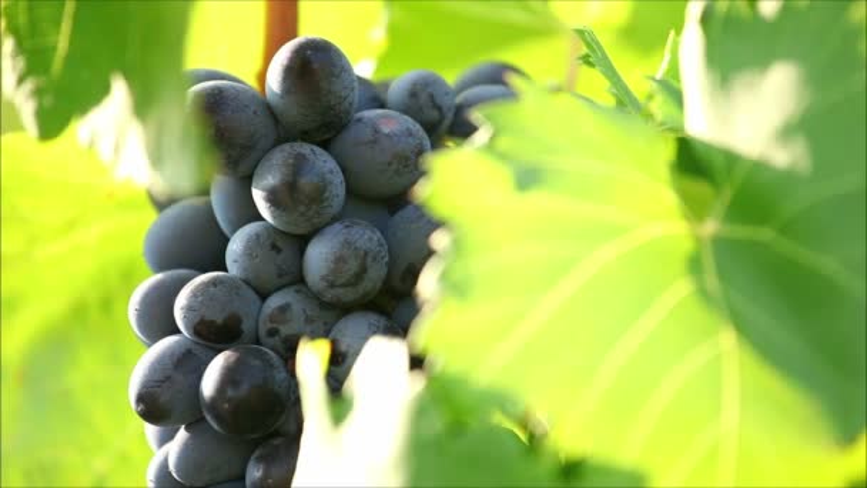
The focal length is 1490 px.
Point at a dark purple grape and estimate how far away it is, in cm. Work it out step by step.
Pixel: (311, 87)
Edges: (300, 37), (322, 139)
Span in pixels = √((322 − 300)² + (139 − 37)²) = 104 px
Real span ≈ 2.1 cm
Depth = focal length × real span ÷ span in pixels = 1490 × 2.1 ÷ 104 = 30.1 cm
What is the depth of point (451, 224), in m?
0.239
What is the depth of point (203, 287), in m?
0.303
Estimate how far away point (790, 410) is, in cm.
23.6
